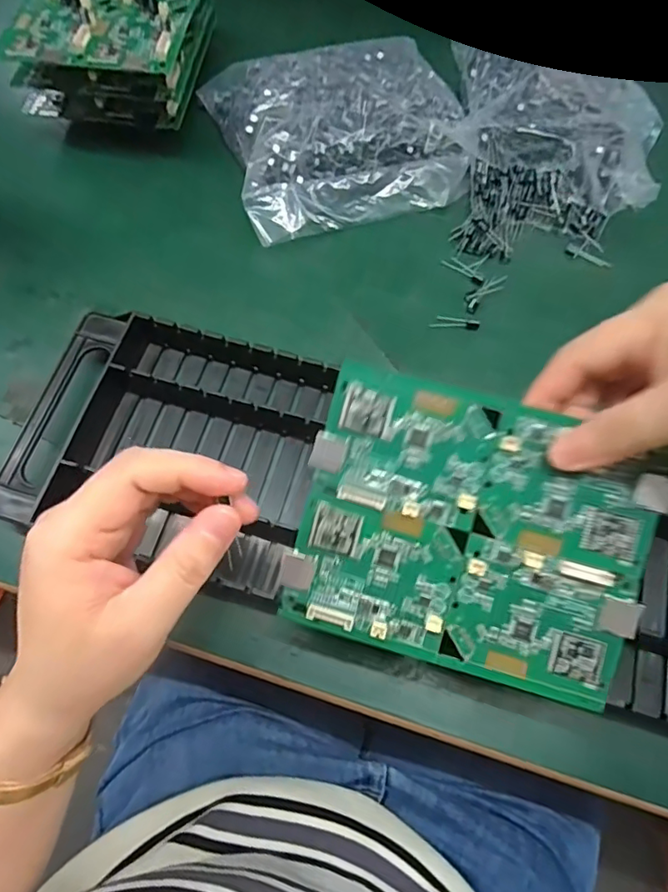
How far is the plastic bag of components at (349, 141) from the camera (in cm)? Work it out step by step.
Edge pixels: (235, 157), (462, 106)
Real size ~ 17.0 cm
Size in the image = sqrt((462 - 235)**2 + (157 - 106)**2) = 233 px
Focal length ~ 540 px
Distance from the camera = focal length * real size / size in the image = 540 * 17.0 / 233 = 39.4 cm
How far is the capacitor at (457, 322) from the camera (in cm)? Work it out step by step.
Edge pixels: (429, 324), (479, 326)
Real size ~ 3.4 cm
Size in the image = sqrt((479 - 429)**2 + (326 - 324)**2) = 50 px
Distance from the camera = focal length * real size / size in the image = 540 * 3.4 / 50 = 36.7 cm
